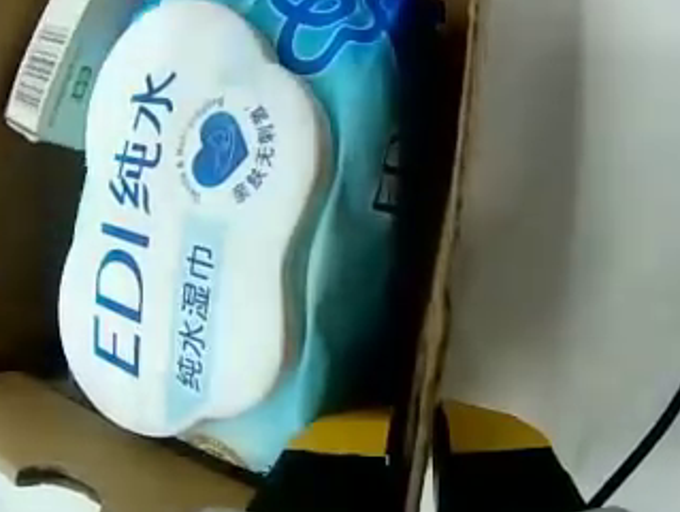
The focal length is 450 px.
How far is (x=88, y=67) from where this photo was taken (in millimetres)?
114

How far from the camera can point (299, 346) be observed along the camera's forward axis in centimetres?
9.3

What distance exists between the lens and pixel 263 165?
0.088 meters

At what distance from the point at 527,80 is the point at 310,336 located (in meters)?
0.104

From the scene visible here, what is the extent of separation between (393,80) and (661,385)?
0.125 meters

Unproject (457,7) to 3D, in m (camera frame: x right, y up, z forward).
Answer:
(0.037, 0.083, 0.130)

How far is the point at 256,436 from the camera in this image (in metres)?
0.098

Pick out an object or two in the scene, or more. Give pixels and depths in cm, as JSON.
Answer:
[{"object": "table", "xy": [659, 116], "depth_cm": 11.3}]

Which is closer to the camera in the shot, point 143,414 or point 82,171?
point 143,414

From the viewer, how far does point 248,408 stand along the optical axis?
0.302ft

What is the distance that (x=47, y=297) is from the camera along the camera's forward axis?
0.468 feet

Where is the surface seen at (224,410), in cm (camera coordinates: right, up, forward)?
(-2.6, -3.4, 9.4)

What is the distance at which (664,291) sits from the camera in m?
0.114

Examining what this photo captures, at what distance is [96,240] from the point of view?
0.336ft

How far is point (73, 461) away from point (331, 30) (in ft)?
0.409

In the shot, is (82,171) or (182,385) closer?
(182,385)

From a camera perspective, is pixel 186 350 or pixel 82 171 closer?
pixel 186 350

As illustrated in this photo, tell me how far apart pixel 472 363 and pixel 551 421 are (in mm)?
33
